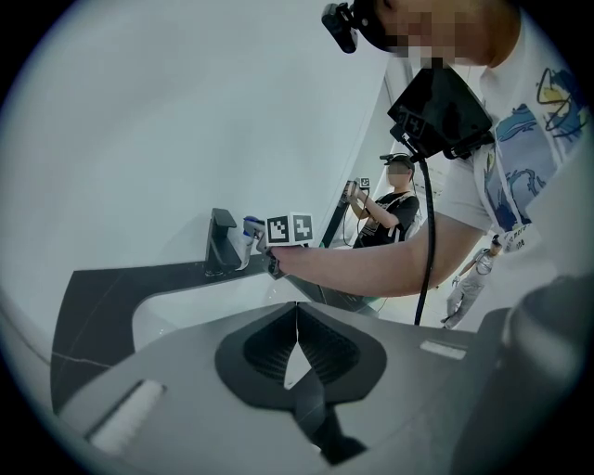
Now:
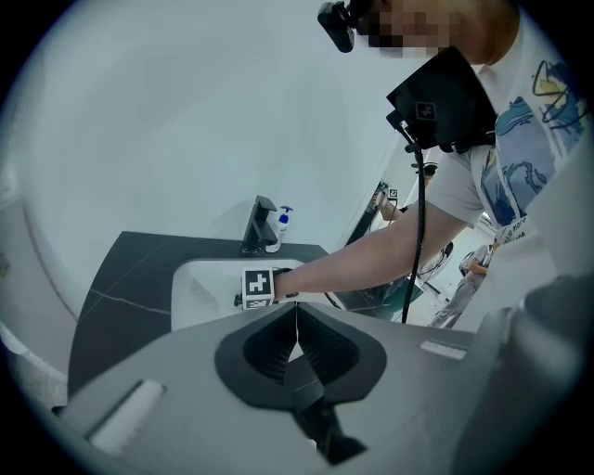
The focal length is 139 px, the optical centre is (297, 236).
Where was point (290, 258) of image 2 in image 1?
[263, 272]
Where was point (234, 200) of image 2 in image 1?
[187, 217]
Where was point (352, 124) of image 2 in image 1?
[317, 117]
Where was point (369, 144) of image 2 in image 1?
[337, 137]
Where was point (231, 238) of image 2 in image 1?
[191, 261]
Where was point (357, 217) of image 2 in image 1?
[330, 214]
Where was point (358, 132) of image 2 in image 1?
[325, 124]
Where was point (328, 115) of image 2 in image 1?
[289, 107]
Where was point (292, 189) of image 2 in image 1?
[255, 195]
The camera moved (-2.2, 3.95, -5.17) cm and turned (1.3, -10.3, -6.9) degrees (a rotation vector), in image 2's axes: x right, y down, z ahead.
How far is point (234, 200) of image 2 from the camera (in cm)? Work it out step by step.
In image 1: (187, 217)
Lens distortion: too large to triangulate
Estimated depth ≈ 40.9 cm
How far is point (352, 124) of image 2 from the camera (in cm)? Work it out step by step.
In image 1: (317, 117)
Lens distortion: too large to triangulate
Estimated depth ≈ 46.6 cm
